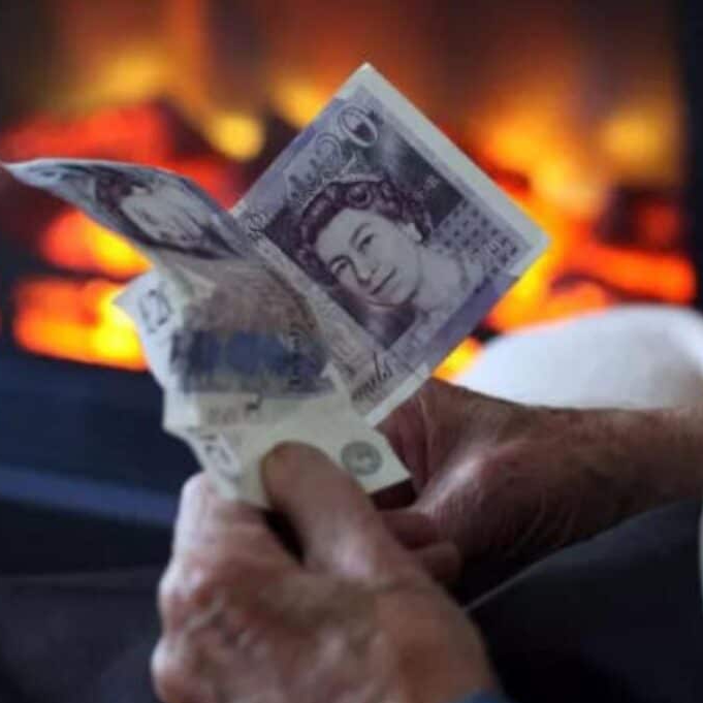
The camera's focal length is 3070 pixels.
> Please tell me the depth of the folded banknote near (308, 281) as seen from the camera.
approx. 95.9 cm
> Taking depth into account, what's the distance between the folded banknote near (308, 281) and the surface at (579, 573)?
approx. 13.9 cm
> The surface at (579, 573) is how far from the camera?
approx. 88.7 cm
> How far into the scene is the surface at (203, 434), counting from the camera?
approx. 85.8 cm
